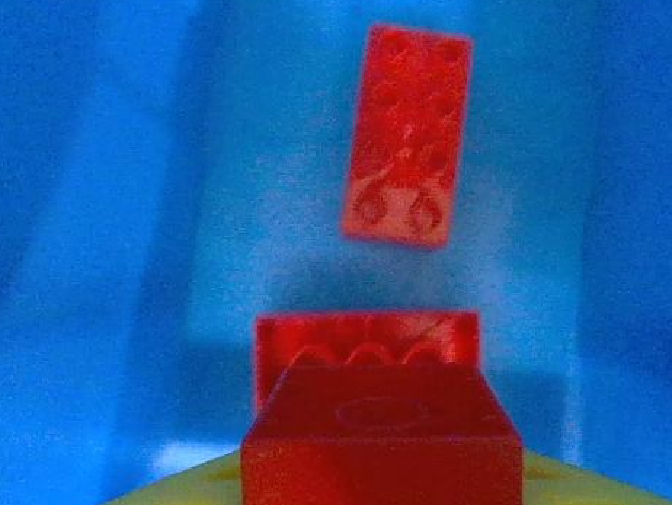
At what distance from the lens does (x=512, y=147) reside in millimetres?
185

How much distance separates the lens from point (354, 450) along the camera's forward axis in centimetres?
6.5

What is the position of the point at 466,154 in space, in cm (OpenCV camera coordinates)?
(4.3, -3.2, 18.5)

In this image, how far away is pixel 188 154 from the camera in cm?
17.1

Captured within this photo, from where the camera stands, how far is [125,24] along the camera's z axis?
12.5 centimetres

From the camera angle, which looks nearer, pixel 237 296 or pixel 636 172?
pixel 636 172

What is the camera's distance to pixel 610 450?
154mm

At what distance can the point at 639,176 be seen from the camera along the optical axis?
0.510ft

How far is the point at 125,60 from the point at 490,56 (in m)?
0.117

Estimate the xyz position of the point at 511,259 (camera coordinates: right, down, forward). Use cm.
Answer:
(5.7, 0.2, 18.2)

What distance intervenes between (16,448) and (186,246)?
0.279ft

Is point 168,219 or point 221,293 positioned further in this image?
point 221,293

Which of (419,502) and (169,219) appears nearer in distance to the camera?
(419,502)

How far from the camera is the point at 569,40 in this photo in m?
0.186

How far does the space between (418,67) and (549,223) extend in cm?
6.5

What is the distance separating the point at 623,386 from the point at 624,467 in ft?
0.071

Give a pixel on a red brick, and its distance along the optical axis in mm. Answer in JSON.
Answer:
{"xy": [381, 479], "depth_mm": 64}

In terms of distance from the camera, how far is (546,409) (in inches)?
7.00
